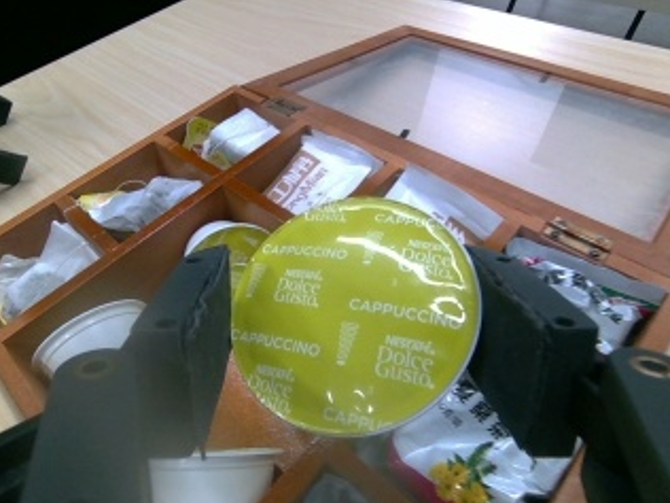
Query: Give the range difference of the spot at (291, 43) relative to the spot at (397, 434).
Result: around 27.9 centimeters
Query: Which is more close to camera, the spot at (469, 56) or the spot at (210, 119)?
Result: the spot at (210, 119)
Query: Tell me the distance between the spot at (113, 298) and the spot at (291, 43).
Result: around 32.7 centimeters
Query: Is the spot at (113, 298) located more distant from the camera compared to the spot at (289, 115)? Answer yes or no.
Result: no
Query: I want to know how far the spot at (73, 228) is from the camera.
Result: around 22.4 centimeters
Query: how far the spot at (469, 56) from the spot at (397, 434)
Result: around 33.7 centimeters
Query: Measure how far the spot at (210, 119) and the spot at (73, 228) are from each other.
Result: around 11.1 centimeters
